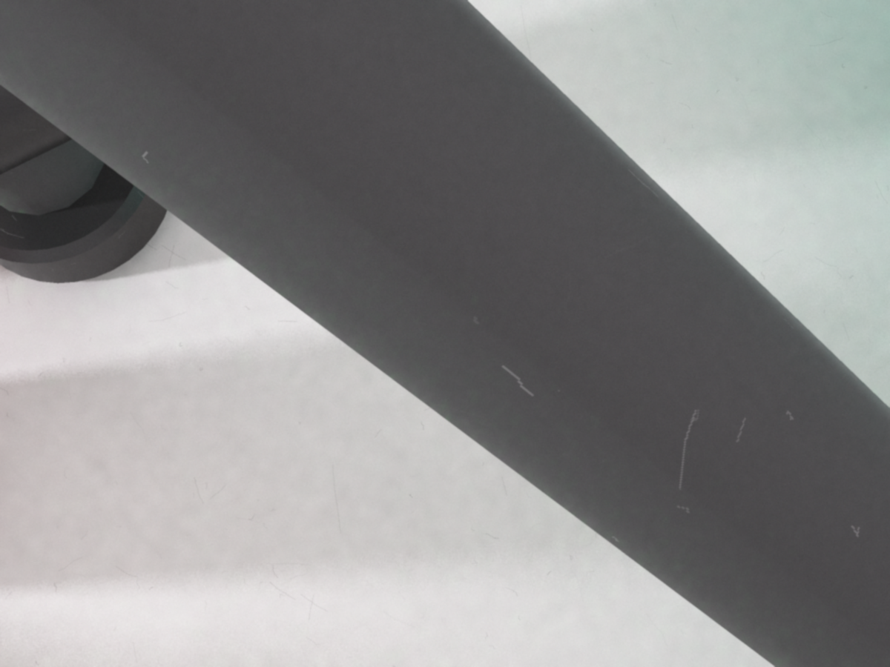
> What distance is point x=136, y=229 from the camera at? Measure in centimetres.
It's roughly 39.7 centimetres from the lens.
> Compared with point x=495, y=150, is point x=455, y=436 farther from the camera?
yep
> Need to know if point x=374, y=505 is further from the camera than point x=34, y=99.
yep
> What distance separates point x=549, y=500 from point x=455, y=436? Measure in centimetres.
Around 4.6 centimetres, point to point.
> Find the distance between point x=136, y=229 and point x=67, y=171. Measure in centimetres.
Straight line: 4.0 centimetres.
